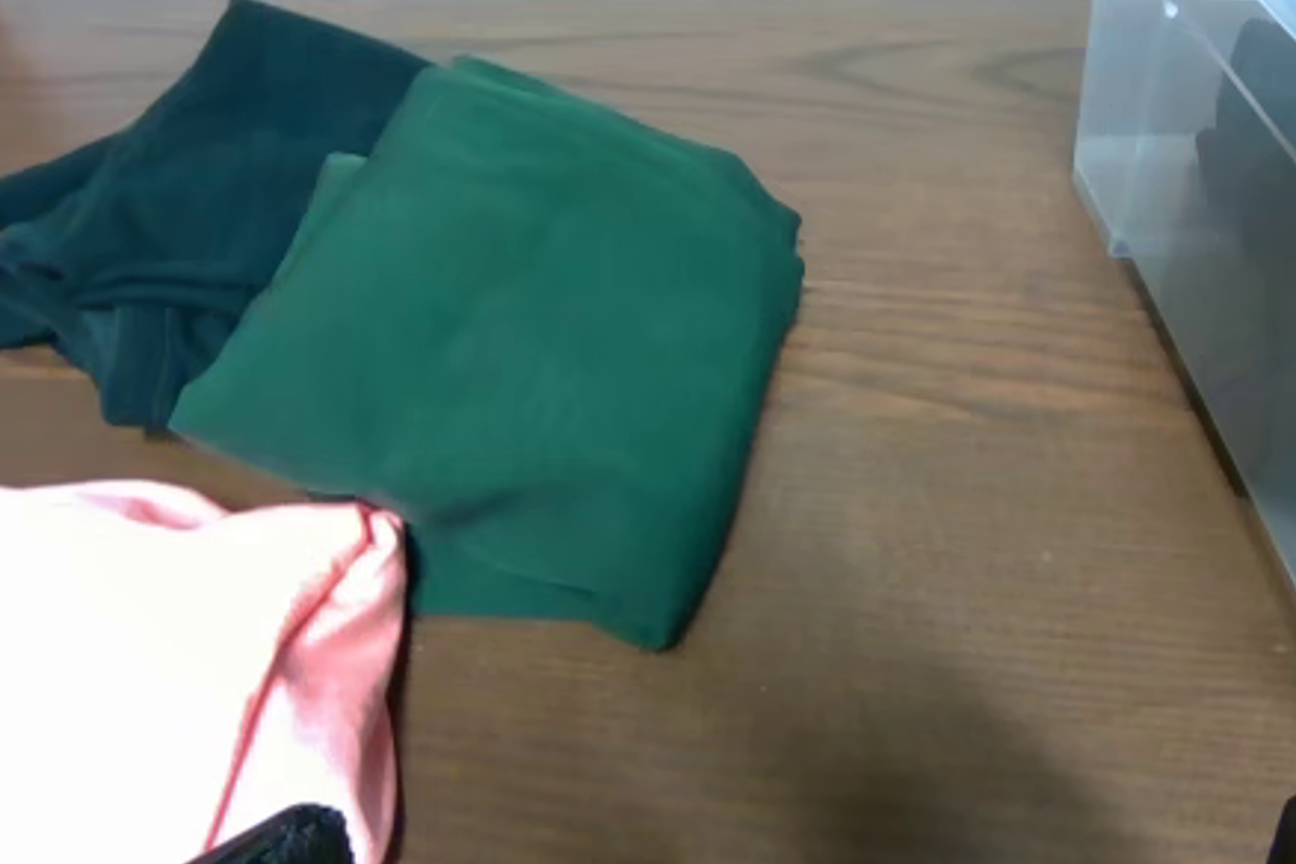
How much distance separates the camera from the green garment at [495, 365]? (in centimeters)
23.8

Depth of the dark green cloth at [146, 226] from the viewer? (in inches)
12.9

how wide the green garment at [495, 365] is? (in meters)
0.126

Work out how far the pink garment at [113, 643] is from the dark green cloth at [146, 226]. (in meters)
0.196

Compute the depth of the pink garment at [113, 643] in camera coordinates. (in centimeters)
20.1

